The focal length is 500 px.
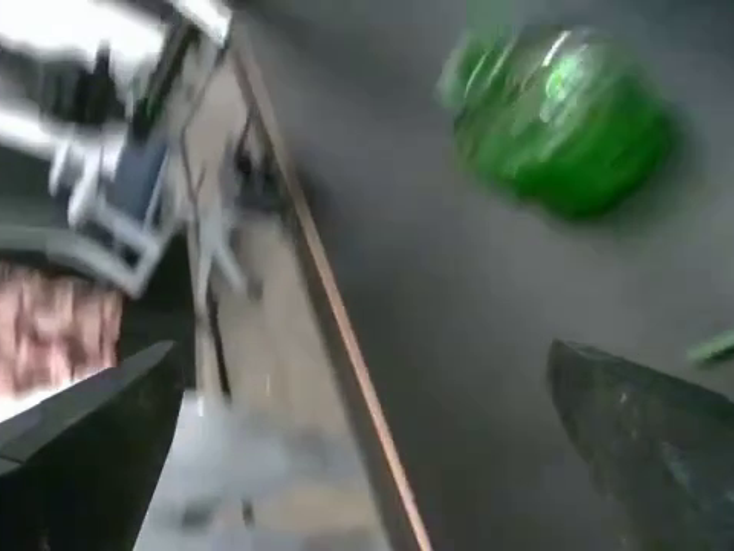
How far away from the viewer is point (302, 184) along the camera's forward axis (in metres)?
0.40

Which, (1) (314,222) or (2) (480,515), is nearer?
(2) (480,515)

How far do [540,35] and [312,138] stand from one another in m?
0.24

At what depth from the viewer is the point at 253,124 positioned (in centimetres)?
48.7

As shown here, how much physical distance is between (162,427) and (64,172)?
2392mm

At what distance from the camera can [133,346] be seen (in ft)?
7.31

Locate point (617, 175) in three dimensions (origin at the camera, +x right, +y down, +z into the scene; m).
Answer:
(0.095, -0.038, 0.196)

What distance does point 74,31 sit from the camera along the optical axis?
9.974 ft

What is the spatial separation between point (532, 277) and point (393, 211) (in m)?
0.11

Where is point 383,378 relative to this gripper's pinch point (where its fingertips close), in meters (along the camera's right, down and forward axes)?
(0.007, 0.042, 0.186)

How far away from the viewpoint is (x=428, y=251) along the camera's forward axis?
11.32 inches

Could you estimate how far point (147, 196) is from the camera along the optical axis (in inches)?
74.46

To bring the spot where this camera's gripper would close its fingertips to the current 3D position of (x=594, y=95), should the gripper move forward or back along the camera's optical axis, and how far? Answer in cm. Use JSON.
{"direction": "forward", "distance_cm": 7.2}

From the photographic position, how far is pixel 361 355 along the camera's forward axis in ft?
1.02

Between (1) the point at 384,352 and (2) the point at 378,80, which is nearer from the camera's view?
(1) the point at 384,352

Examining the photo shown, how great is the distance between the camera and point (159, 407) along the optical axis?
0.09 metres

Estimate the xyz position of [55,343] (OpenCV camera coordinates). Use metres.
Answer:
(-1.321, 0.289, 1.991)

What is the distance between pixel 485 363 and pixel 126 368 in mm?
193

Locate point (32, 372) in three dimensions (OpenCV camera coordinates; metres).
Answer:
(-1.334, 0.388, 1.862)

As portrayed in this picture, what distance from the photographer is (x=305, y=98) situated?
422 mm

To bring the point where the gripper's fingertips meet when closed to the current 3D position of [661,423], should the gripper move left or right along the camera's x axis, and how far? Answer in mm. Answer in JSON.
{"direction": "right", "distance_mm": 43}

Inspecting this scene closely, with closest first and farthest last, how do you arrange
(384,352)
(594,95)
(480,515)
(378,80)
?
(594,95), (480,515), (384,352), (378,80)

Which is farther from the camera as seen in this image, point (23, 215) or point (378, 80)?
point (23, 215)

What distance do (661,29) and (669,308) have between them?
0.12 m

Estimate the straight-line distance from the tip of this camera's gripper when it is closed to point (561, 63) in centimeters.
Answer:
13.9

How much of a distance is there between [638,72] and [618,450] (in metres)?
0.19

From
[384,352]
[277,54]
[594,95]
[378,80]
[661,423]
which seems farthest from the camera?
[277,54]
